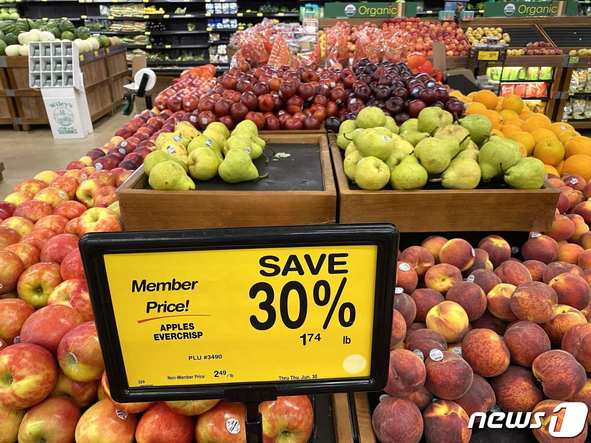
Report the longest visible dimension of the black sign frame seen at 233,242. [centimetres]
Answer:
29.6 cm
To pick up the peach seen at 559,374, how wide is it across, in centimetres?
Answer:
6.8 cm
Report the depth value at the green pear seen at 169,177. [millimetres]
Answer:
988 mm
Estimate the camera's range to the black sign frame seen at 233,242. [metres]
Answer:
0.554 m
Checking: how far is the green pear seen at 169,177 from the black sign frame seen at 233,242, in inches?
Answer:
18.6 in
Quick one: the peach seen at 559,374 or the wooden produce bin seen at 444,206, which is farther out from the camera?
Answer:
the wooden produce bin
